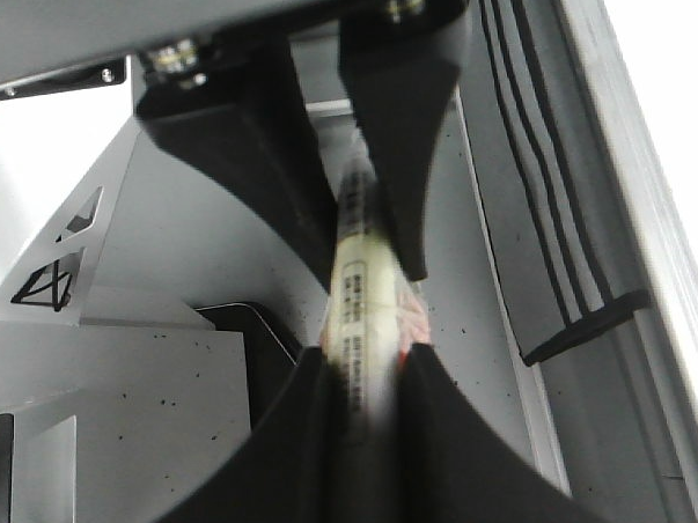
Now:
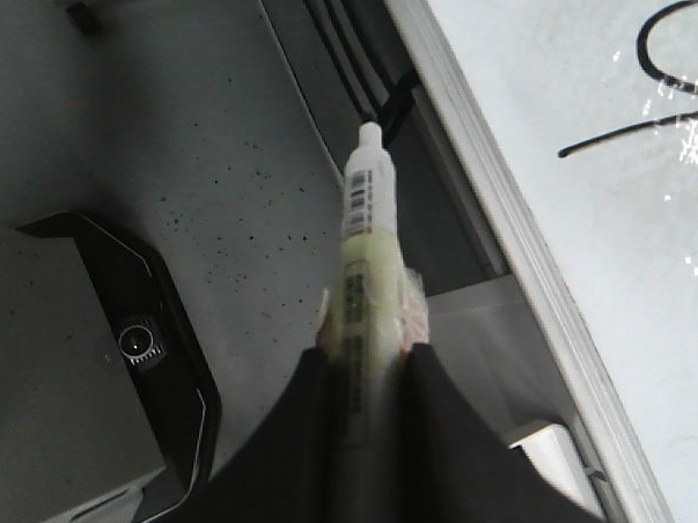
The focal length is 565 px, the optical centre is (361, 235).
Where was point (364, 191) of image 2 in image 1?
moved
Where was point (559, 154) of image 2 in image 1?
out of view
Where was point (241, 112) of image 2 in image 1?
hidden
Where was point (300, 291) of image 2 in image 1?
hidden
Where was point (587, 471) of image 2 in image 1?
out of view
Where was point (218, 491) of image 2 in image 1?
on the gripper
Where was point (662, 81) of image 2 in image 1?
out of view
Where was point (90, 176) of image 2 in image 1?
[272, 273]
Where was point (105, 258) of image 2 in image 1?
[264, 358]
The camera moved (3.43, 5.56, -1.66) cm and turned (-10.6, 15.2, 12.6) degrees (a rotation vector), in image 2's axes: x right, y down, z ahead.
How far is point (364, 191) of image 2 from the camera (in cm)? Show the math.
Match in image 1: it moved, so can't triangulate
Estimated depth ≈ 14.5 cm
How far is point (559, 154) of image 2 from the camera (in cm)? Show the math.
Match in image 1: out of view, so can't triangulate
Estimated depth ≈ 26.0 cm
